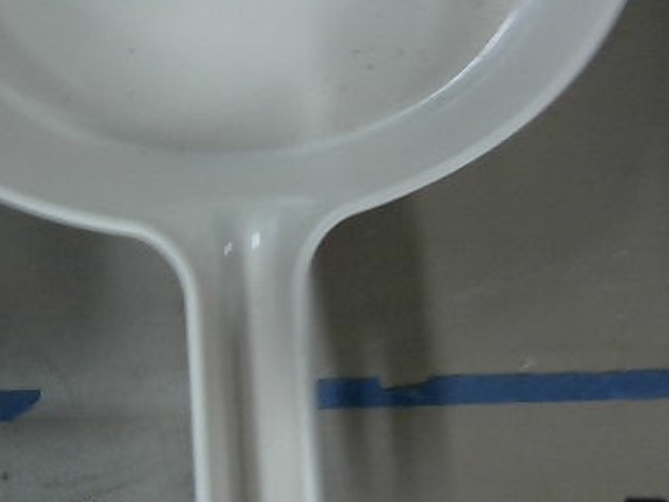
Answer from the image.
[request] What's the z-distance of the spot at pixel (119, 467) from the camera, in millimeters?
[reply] roughly 279 mm
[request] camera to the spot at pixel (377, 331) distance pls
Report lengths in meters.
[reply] roughly 0.274 m
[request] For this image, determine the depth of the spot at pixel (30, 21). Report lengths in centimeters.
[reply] roughly 25.1 cm
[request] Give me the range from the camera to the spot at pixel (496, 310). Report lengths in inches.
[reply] roughly 10.8 in
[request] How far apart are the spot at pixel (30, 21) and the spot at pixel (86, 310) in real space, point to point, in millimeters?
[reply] roughly 95 mm
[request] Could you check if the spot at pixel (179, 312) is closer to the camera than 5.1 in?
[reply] no
